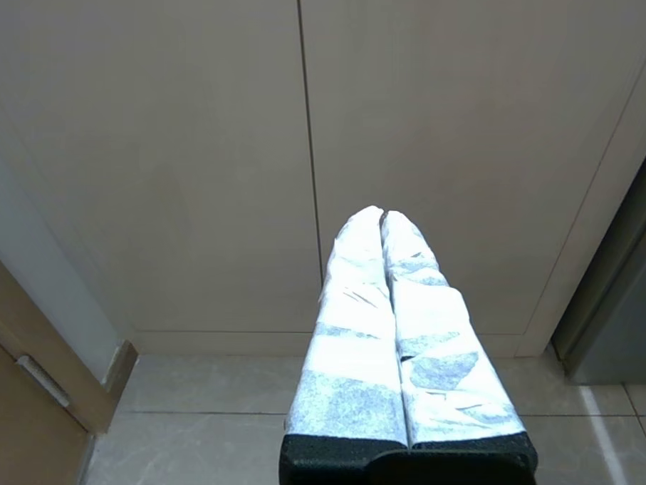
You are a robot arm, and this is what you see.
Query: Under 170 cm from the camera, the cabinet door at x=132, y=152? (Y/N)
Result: Y
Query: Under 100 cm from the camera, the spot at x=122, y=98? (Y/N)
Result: Y
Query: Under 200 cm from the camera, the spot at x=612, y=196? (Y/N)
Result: Y
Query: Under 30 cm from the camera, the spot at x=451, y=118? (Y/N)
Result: N
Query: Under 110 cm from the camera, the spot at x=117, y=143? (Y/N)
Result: Y
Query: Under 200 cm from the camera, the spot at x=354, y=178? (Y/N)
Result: Y
